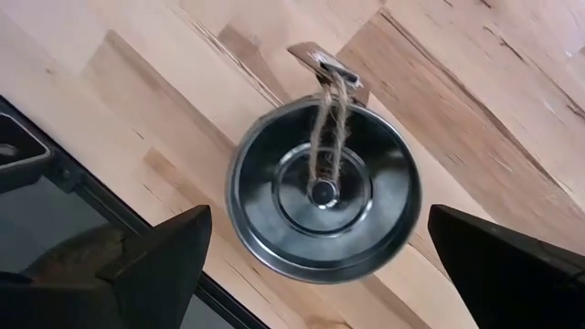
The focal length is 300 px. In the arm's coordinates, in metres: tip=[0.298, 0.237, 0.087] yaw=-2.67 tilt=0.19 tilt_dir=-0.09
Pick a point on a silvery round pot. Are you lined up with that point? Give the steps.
Silvery round pot: at (324, 191)
Going straight down, the gripper lands at: (329, 206)
Gap right in the image ≈ -0.002 m
Gap up in the image ≈ 0.007 m
Image right, in the arm's axes = (cos(yaw), sin(yaw)) = (cos(-2.67), sin(-2.67)) = (-0.891, -0.454)
Image up, in the arm's axes = (-sin(yaw), cos(yaw)) = (0.454, -0.891)
Move = gap right * image right + gap up * image up = -0.002 * (-0.891, -0.454) + 0.007 * (0.454, -0.891) = (0.005, -0.005) m
Goal = tip + move = (0.298, 0.237) + (0.005, -0.005) = (0.303, 0.232) m
Distance to move = sqrt(0.005^2 + (-0.005)^2) = 0.007 m
Lined up (within 0.02 m)? 0.007 < 0.02, so yes
